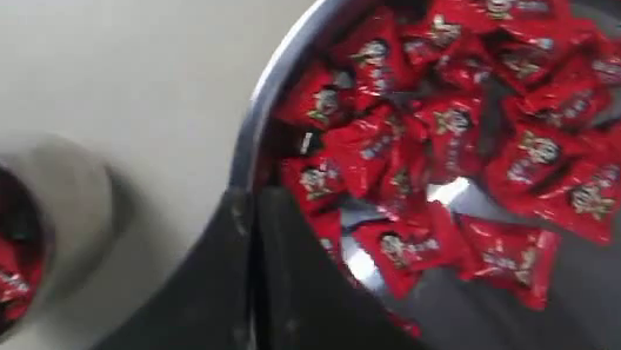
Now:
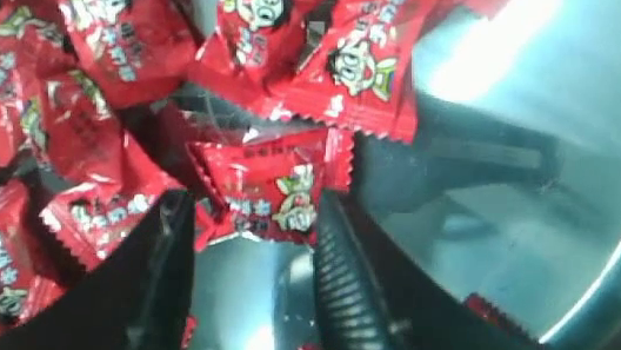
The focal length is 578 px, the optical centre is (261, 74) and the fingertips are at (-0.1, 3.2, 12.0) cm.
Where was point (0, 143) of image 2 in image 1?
[361, 184]
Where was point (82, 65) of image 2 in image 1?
[433, 153]
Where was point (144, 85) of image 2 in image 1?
[455, 173]
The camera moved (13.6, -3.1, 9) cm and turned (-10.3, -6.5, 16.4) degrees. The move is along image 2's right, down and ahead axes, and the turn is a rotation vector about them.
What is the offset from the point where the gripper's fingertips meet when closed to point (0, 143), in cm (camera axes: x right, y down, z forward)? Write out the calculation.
In image 1: (361, 184)
Lens distortion: small
Without the rotation = (361, 184) rotated by (10.3, 6.5, -16.4) degrees = (441, 39)
Disparity in x = 441 − 0 = 441 px
Pixels from centre = 441 − 261 = 180 px
Depth = (focal length × move right − pixels from centre × move ahead) / disparity = (578 × 13.6 − 180 × 9) / 441 = (7860.8 − 1620) / 441 = 6240.8 / 441 = 14.2 cm
Right of the camera = (x − centre x) × depth / focal length = (0 − 261) × 14.2 / 578 = -6.4 cm
Down from the camera = (y − centre y) × depth / focal length = (143 − 74) × 14.2 / 578 = 1.7 cm
From the fingertips = (right, down, depth) − fingertips = (-6.4, 1.7, 14.2) − (-0.1, 3.2, 12.0) = (-6.3, -1.5, 2.2) cm
Between the fingers? no
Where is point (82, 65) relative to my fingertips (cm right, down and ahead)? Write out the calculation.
In image 1: (433, 153)
Lens distortion: small
Without the rotation = (433, 153) rotated by (10.3, 6.5, -16.4) degrees = (507, -12)
Disparity in x = 507 − 82 = 425 px
Pixels from centre = 507 − 261 = 246 px
Depth = (focal length × move right − pixels from centre × move ahead) / disparity = (578 × 13.6 − 246 × 9) / 425 = (7860.8 − 2214) / 425 = 5646.8 / 425 = 13.3 cm
Right of the camera = (x − centre x) × depth / focal length = (82 − 261) × 13.3 / 578 = -4.1 cm
Down from the camera = (y − centre y) × depth / focal length = (65 − 74) × 13.3 / 578 = -0.2 cm
From the fingertips = (right, down, depth) − fingertips = (-4.1, -0.2, 13.3) − (-0.1, 3.2, 12.0) = (-4.0, -3.4, 1.3) cm
Between the fingers? no
